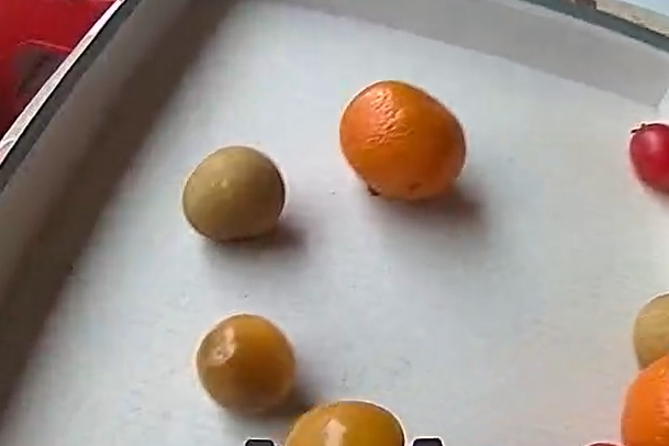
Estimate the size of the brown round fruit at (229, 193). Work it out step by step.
Real size ≈ 2.7 cm
Edge pixels: (182, 193), (285, 193)
Apparent size = 285 - 182 = 103 px
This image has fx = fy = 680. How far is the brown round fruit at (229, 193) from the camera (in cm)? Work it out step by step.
Depth = focal length · real size / apparent size = 680 · 2.7 / 103 = 17.8 cm
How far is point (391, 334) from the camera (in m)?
0.178
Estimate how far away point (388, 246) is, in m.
0.195
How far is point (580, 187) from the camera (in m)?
0.225
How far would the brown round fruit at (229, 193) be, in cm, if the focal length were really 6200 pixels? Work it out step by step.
Depth = focal length · real size / apparent size = 6200 · 2.7 / 103 = 162.5 cm
